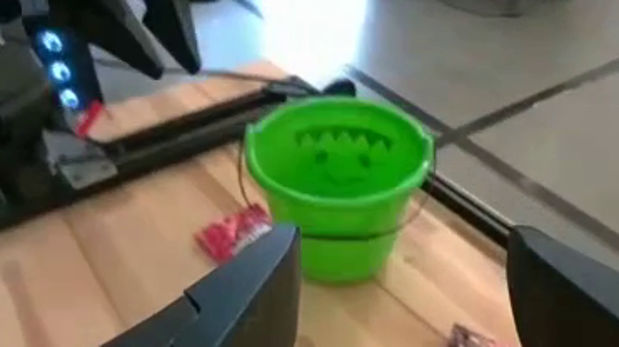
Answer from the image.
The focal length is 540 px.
Grasp planning: width of the green bucket?
=> roughly 15.6 cm
Need depth of the red packet at [244, 226] from the camera.
=> roughly 57.9 cm
Estimate the camera's range to the green bucket.
=> roughly 57.5 cm
